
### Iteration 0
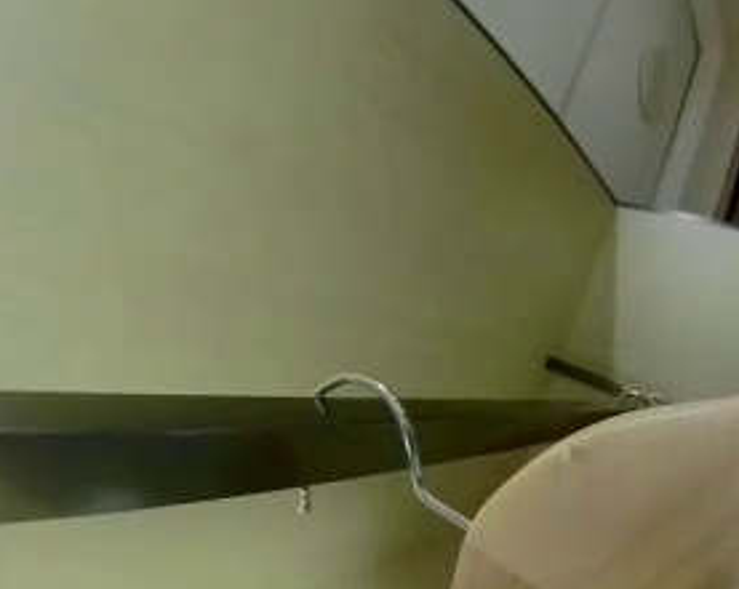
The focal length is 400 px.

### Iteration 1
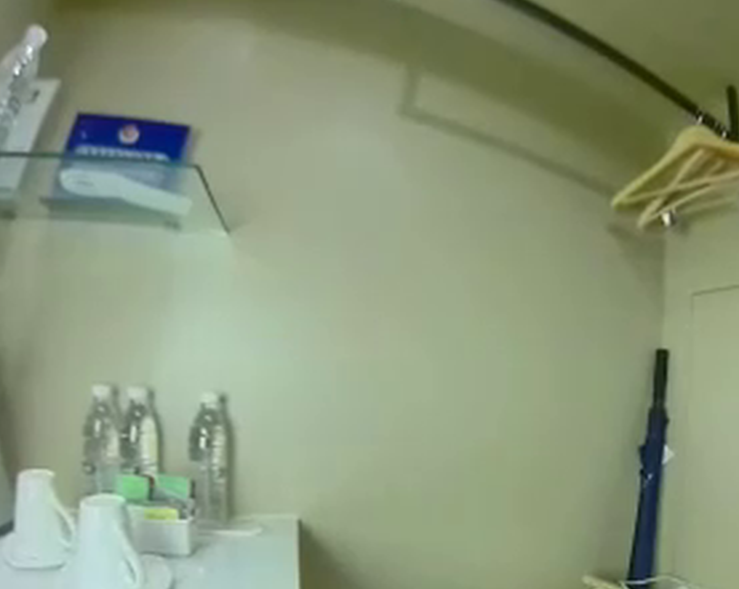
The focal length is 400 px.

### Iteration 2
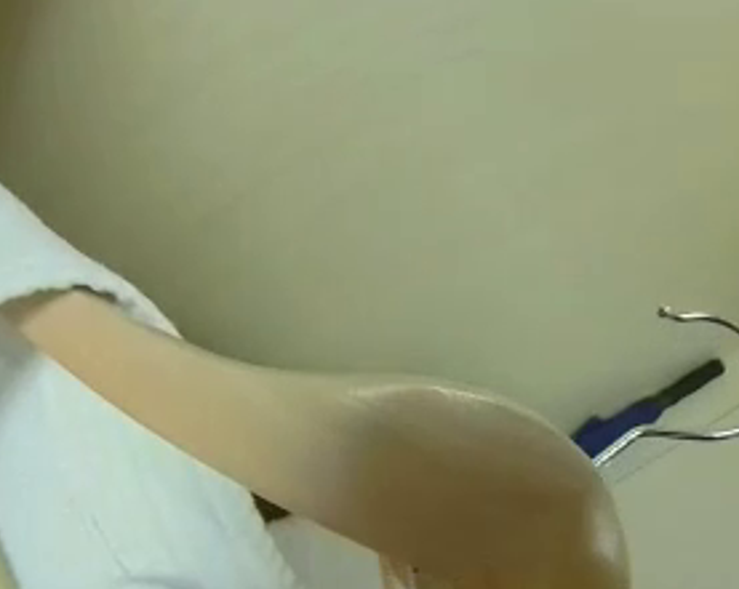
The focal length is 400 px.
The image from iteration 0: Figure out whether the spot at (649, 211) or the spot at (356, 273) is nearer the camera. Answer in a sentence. Comparing the spot at (356, 273) with the spot at (649, 211), the nearer to the camera is the spot at (356, 273).
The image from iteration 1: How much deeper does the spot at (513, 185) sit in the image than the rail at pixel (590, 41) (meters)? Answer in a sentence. Depth-wise, the spot at (513, 185) exceeds the rail at pixel (590, 41) by 0.211 m.
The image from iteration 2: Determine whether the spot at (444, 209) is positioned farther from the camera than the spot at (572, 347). No.
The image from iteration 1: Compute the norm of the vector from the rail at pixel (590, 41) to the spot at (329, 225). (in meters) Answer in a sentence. The vector from the rail at pixel (590, 41) to the spot at (329, 225) has a length of 0.620 m.
